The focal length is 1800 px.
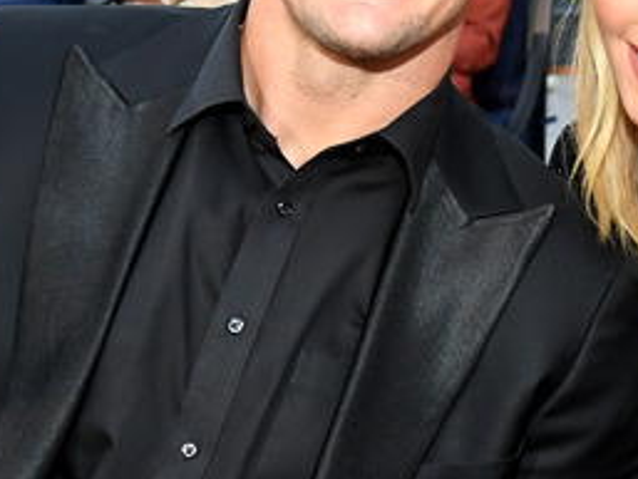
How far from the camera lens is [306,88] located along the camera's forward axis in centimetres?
194

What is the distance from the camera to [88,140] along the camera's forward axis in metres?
1.89

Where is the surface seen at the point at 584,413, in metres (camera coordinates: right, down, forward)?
(0.28, 0.18, 1.88)

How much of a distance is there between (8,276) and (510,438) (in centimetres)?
53

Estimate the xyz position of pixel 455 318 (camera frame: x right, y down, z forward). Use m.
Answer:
(0.14, 0.08, 1.86)

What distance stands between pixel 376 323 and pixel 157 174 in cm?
27

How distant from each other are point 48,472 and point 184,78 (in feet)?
1.42

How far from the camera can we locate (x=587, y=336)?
1.88 m

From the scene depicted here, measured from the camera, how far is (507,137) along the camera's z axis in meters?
2.03

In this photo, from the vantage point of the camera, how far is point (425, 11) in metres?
1.92

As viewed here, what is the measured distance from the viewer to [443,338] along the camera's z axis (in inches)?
72.9

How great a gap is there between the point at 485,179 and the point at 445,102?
11 cm

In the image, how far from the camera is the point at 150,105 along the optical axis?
191 centimetres

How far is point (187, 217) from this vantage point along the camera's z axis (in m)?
1.87

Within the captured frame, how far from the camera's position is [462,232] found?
1884 millimetres

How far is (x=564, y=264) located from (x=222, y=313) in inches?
14.6

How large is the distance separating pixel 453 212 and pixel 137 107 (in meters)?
0.35

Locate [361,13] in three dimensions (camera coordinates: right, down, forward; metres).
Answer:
(0.04, -0.24, 1.90)
